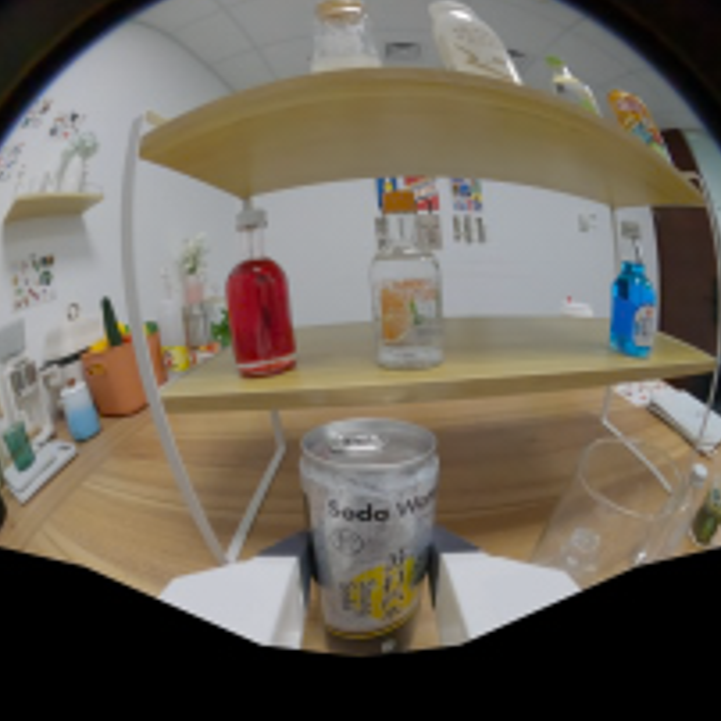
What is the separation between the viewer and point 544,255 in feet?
5.881

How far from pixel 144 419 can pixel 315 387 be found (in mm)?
544

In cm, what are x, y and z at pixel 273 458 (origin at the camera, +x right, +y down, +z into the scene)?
(-10.9, 12.1, 36.3)

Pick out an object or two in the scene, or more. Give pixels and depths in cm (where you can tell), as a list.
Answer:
- clear bottle (408, 298)
- empty clear glass (608, 508)
- wooden counter (123, 512): 24.8 cm
- soda water can (369, 533)
- terracotta pot (119, 376): 49.0 cm
- blue bottle (633, 308)

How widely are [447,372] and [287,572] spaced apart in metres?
0.120

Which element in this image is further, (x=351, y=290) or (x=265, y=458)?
(x=351, y=290)

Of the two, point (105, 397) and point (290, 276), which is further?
point (290, 276)

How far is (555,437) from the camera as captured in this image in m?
0.349

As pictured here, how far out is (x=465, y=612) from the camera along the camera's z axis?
0.053 metres

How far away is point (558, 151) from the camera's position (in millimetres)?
163

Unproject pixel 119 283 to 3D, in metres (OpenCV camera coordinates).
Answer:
(-0.872, -0.294, 0.851)

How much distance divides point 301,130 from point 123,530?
402mm

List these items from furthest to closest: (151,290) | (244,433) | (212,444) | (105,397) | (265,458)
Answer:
1. (151,290)
2. (105,397)
3. (244,433)
4. (212,444)
5. (265,458)

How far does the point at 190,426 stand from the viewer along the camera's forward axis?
468 mm

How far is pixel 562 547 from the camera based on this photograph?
0.090 m

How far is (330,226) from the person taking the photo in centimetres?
183.3

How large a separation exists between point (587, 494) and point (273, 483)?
1.025ft

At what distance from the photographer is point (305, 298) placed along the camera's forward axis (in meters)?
1.965
